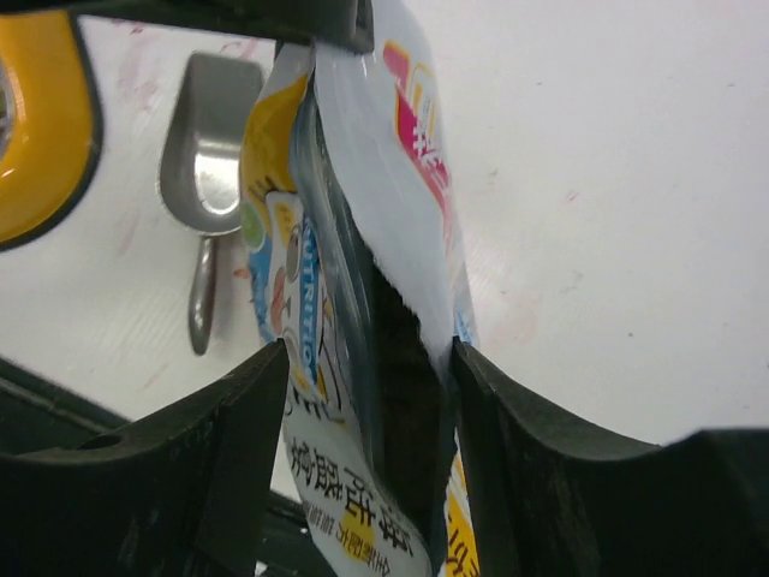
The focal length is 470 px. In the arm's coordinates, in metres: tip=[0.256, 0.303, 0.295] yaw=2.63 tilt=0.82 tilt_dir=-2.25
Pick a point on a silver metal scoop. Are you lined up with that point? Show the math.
Silver metal scoop: at (220, 87)
Going straight down, the gripper lands at: (325, 292)
Error right in the picture ≈ -0.081 m
Error up in the picture ≈ 0.165 m
Picture right, in the arm's axes = (cos(yaw), sin(yaw)) = (cos(2.63), sin(2.63)) = (-0.872, 0.490)
Picture up, in the arm's axes = (-sin(yaw), cos(yaw)) = (-0.490, -0.872)
Move = error right × picture right + error up × picture up = -0.081 × (-0.872, 0.490) + 0.165 × (-0.490, -0.872) = (-0.010, -0.184) m
New position = tip + move = (0.256, 0.303) + (-0.010, -0.184) = (0.246, 0.119) m
Length of the move = √((-0.010)² + (-0.184)²) = 0.184 m
Lined up (within 0.02 m)? 0.184 ≥ 0.02, so no
